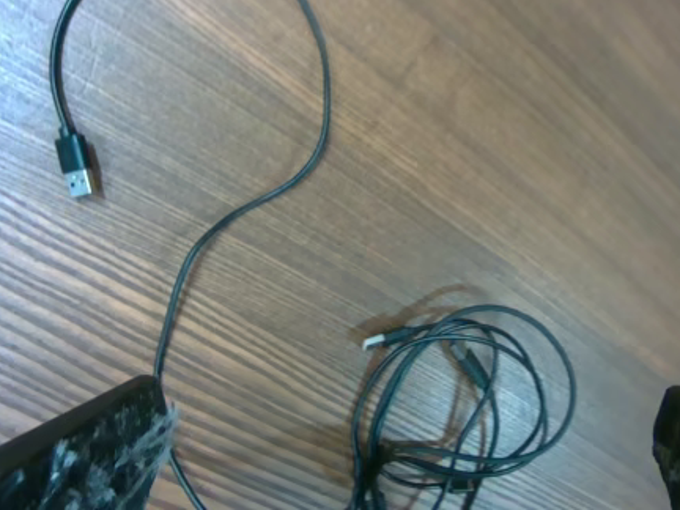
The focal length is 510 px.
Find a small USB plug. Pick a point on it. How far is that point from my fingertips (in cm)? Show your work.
Where the fingertips would meet: pixel (413, 408), depth ≈ 9.5 cm
Small USB plug: pixel (73, 147), depth ≈ 24.6 cm
Ahead = object depth − fingertip depth = 24.6 − 9.5 = 15.1 cm
Right of the fingertips ≈ -16.7 cm
Down from the fingertips ≈ -7.3 cm
Straight-line distance = √(ahead² + right² + down²) = √(15.1² + (-16.7)² + (-7.3)²) = 23.7 cm
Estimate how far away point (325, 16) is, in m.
0.31
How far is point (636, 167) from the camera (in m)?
0.43
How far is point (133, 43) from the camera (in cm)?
26.4
